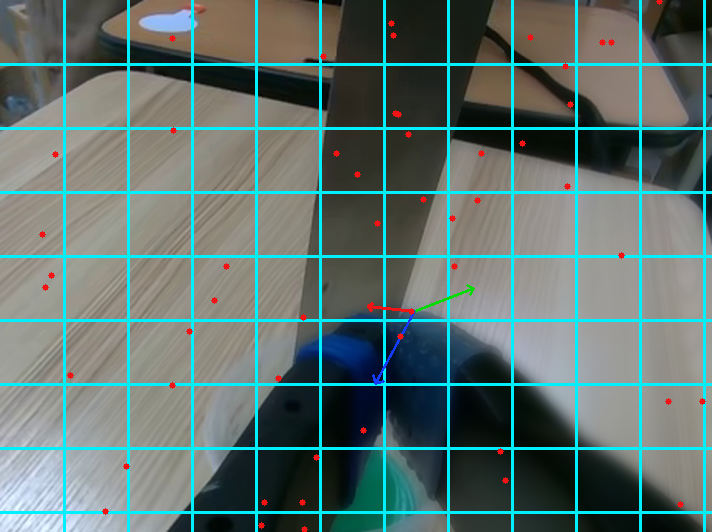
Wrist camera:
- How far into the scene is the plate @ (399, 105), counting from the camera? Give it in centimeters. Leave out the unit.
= 13.8
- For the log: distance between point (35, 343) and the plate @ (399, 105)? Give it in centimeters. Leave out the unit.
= 29.8
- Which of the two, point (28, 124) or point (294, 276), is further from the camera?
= point (28, 124)
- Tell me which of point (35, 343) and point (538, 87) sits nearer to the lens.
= point (35, 343)
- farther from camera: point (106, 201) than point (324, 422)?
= yes
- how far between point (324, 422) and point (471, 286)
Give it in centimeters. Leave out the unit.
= 34.1
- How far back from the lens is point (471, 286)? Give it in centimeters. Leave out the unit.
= 42.1
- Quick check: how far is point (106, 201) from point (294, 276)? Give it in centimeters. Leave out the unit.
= 16.8
